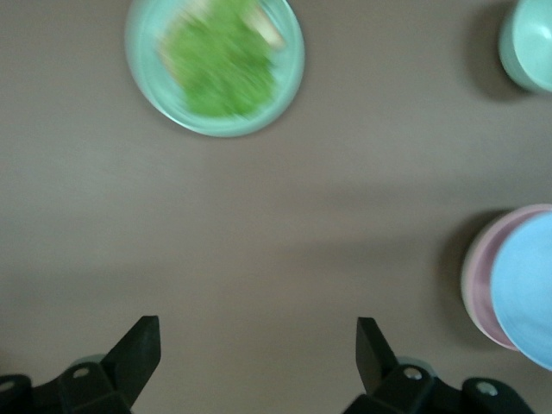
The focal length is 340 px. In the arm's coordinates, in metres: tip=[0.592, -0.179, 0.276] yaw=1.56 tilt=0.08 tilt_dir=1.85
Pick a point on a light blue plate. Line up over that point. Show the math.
Light blue plate: at (522, 269)
Going straight down, the gripper lands at: (254, 244)
Gap right in the picture ≈ 0.344 m
Gap up in the picture ≈ -0.036 m
Picture right, in the arm's axes = (cos(yaw), sin(yaw)) = (cos(1.56), sin(1.56)) = (0.011, 1.000)
Picture up, in the arm's axes = (-sin(yaw), cos(yaw)) = (-1.000, 0.011)
Move = gap right × picture right + gap up × picture up = 0.344 × (0.011, 1.000) + (-0.036) × (-1.000, 0.011) = (0.040, 0.344) m
Goal = tip + move = (0.592, -0.179) + (0.040, 0.344) = (0.632, 0.165) m
Length of the move = √(0.040² + 0.344²) = 0.346 m
Lined up to begin with (within 0.02 m)? 0.346 ≥ 0.02, so no
